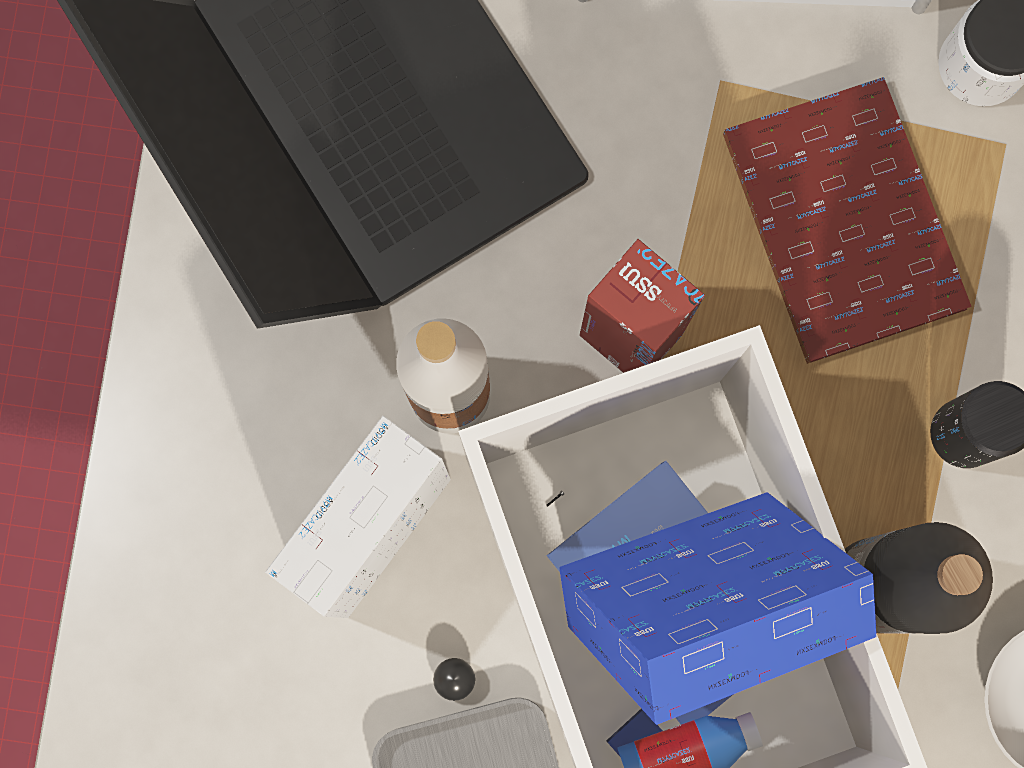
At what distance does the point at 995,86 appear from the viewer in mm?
1603

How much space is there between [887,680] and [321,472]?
0.556m

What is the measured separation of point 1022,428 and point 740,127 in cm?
38.9

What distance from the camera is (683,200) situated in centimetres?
165.6

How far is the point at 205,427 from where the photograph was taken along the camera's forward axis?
1.626 meters

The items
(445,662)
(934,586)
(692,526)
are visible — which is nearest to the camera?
(934,586)

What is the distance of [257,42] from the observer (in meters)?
1.665

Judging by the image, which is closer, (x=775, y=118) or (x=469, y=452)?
(x=469, y=452)

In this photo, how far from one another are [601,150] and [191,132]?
393mm

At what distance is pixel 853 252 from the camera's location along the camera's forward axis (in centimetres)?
163.1

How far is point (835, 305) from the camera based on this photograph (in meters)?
1.623

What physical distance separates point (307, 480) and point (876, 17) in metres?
0.705

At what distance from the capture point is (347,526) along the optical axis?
1.408m

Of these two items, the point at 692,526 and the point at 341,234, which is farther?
the point at 341,234

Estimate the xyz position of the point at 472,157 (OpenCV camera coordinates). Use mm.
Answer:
(-38, -215, 1650)

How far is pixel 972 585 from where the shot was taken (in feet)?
4.249

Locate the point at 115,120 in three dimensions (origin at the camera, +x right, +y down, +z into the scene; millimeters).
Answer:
(-590, -392, 2584)

